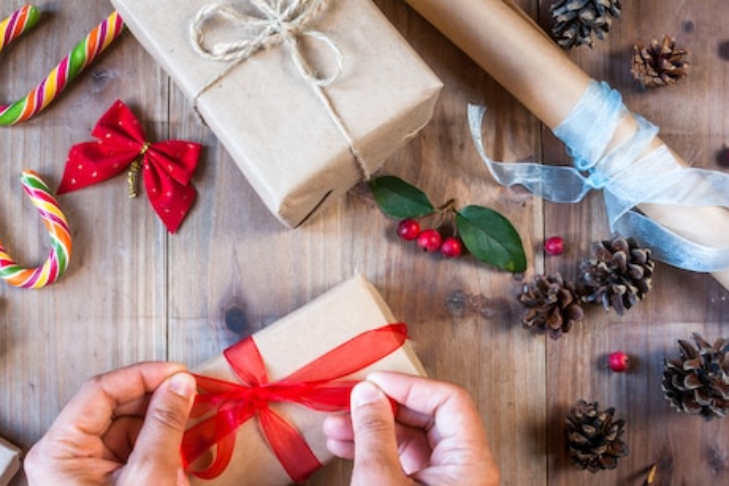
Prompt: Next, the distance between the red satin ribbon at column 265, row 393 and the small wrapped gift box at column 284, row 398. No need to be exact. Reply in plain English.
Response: Approximately 1 centimetre.

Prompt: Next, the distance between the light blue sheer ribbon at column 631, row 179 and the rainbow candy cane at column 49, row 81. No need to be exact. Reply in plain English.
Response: Approximately 35 centimetres.

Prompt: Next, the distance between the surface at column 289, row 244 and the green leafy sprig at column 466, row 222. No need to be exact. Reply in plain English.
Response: Approximately 11 centimetres.

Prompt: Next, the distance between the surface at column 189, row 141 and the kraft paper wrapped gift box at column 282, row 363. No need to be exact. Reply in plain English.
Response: Approximately 16 centimetres.

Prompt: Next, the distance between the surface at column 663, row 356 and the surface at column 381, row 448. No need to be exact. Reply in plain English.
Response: Approximately 22 centimetres.

